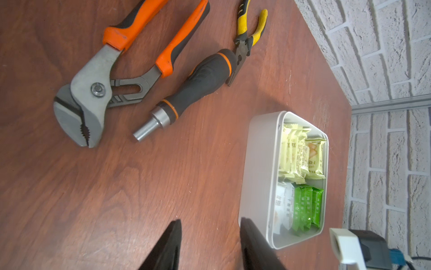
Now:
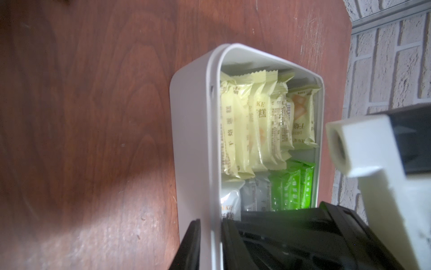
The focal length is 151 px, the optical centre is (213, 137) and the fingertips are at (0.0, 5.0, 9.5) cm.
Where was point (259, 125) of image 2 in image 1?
[292, 151]
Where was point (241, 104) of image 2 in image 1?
[285, 137]
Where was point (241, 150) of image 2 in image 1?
[283, 159]
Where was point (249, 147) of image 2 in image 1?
[286, 160]
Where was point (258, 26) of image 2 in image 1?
[289, 102]
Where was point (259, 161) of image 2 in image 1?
[290, 171]
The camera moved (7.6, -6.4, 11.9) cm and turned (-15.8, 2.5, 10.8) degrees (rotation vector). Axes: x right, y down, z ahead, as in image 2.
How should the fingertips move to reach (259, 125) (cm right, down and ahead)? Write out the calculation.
In image 1: (292, 151)
Lens distortion: small, but non-square pixels can throw off triangulation
Depth by eye ~ 14.5 cm
Right of the camera ~ 4.5 cm
Down from the camera ~ -1.0 cm
From the fingertips = (right, down, depth) - fingertips = (4.5, -1.0, 14.5) - (0.0, 5.0, 9.5) = (4.5, -6.0, 5.0) cm
Between the fingers? no
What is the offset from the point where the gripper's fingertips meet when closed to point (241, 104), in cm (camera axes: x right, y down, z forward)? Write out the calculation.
In image 1: (285, 137)
Lens distortion: small
With the camera's turn undone = (285, 137) rotated by (15.8, -2.5, -10.8) degrees = (275, 81)
Disparity in x = 275 - 241 = 34 px
Pixels from centre = 275 - 213 = 62 px
Depth = (focal length * move right - pixels from centre * move ahead) / disparity = (151 * 7.6 - 62 * 11.9) / 34 = (1147.6 - 737.8) / 34 = 409.8 / 34 = 12.1 cm
Right of the camera ~ 2.3 cm
Down from the camera ~ -2.5 cm
From the fingertips = (right, down, depth) - fingertips = (2.3, -2.5, 12.1) - (0.0, 5.0, 9.5) = (2.3, -7.5, 2.6) cm
Between the fingers? no
